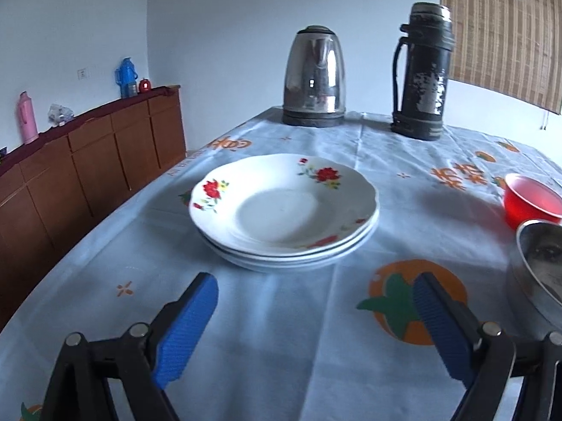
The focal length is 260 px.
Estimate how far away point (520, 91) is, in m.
1.385
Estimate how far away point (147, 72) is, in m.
2.000
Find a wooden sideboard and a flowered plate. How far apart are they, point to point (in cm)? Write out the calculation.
Wooden sideboard: at (134, 145), depth ≈ 168.5 cm
Flowered plate: at (275, 205), depth ≈ 27.1 cm
Offset in the image plane ≈ 145.4 cm
Depth offset = 168.5 − 27.1 = 141.4 cm
Total distance = √(offset in the image plane² + depth offset²) = √(145.4² + 141.4²) = 202.8 cm
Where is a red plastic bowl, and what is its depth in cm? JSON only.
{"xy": [519, 197], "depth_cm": 24.3}
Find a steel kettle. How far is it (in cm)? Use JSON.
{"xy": [315, 69], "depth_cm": 54.2}
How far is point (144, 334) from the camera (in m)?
0.063
